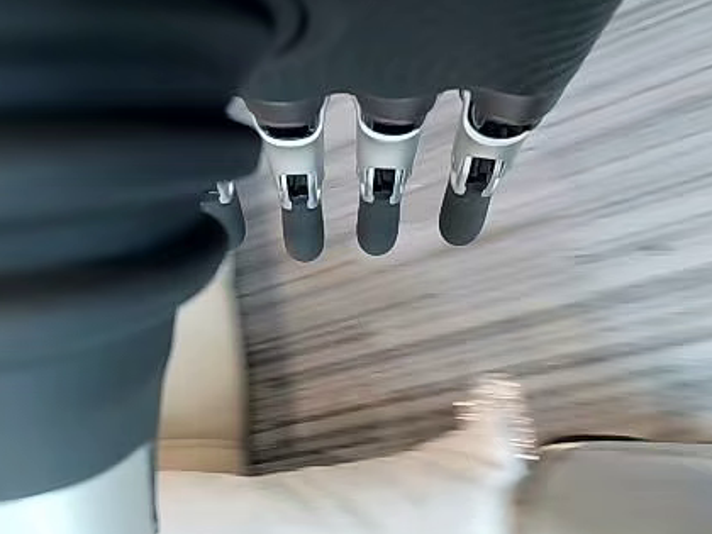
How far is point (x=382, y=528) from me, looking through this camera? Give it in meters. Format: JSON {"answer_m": 0.364}
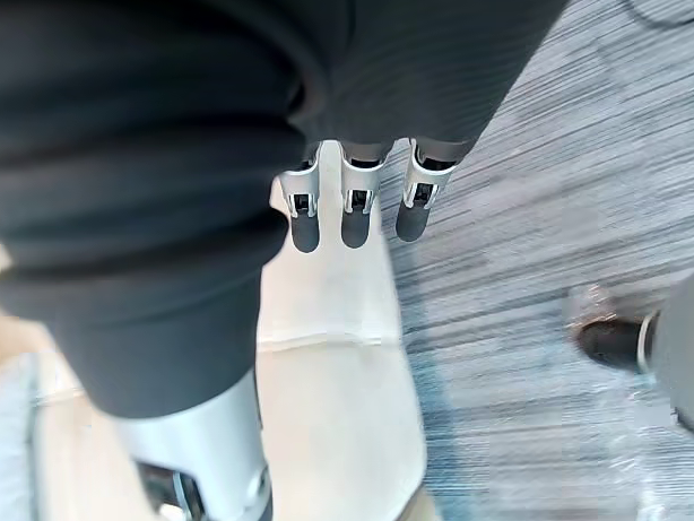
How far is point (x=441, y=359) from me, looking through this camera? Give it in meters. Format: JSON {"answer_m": 0.578}
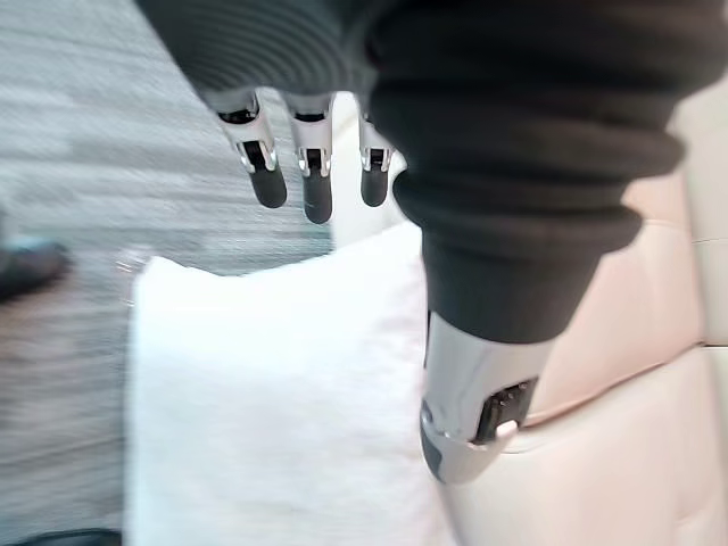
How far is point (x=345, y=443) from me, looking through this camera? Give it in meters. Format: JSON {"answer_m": 0.303}
